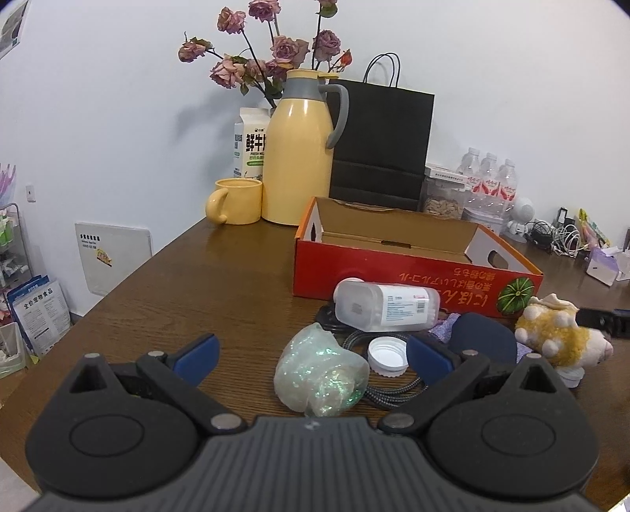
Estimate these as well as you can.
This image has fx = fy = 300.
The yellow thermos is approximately 0.133 meters in width.
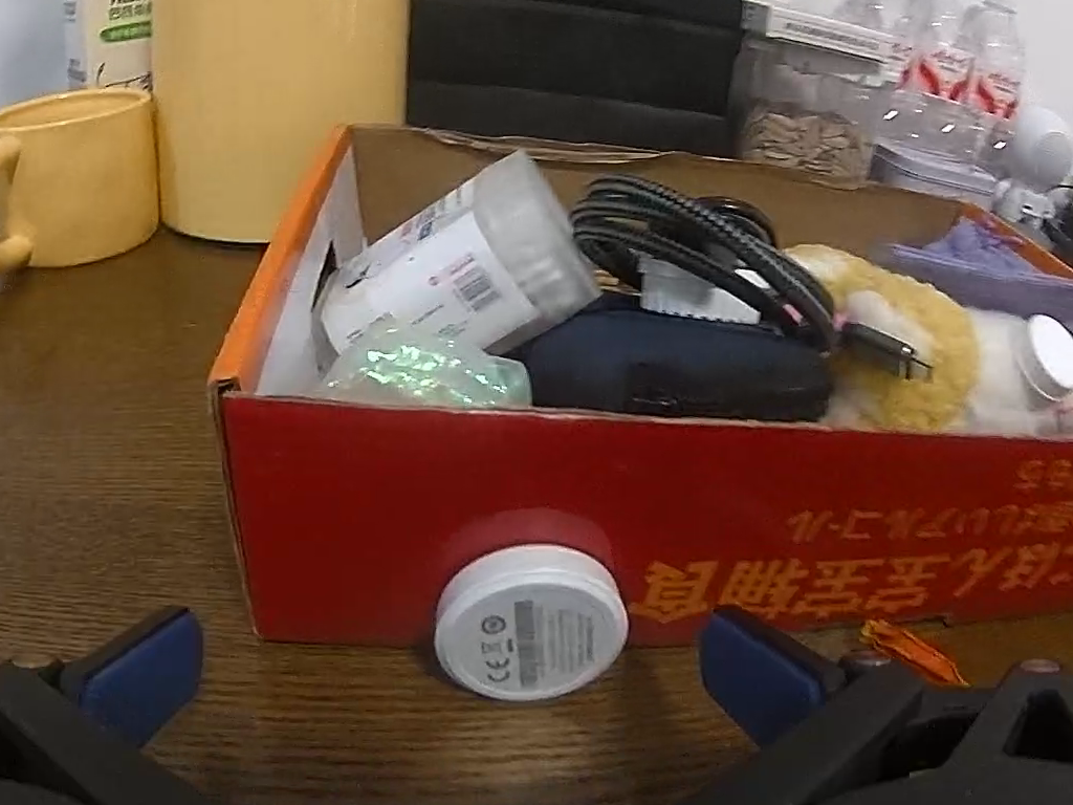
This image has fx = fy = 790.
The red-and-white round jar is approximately 0.040 meters in width.
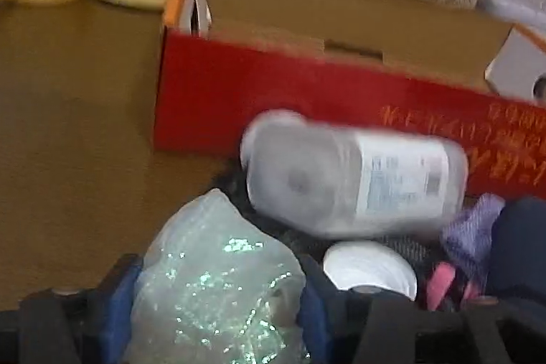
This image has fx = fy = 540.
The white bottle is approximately 0.043 meters in width.
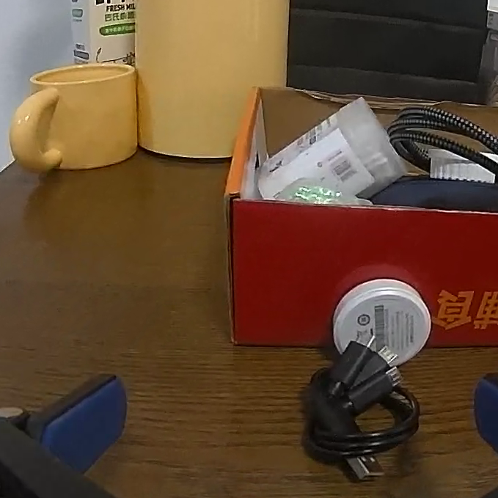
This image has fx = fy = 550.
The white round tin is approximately 0.029 meters in width.
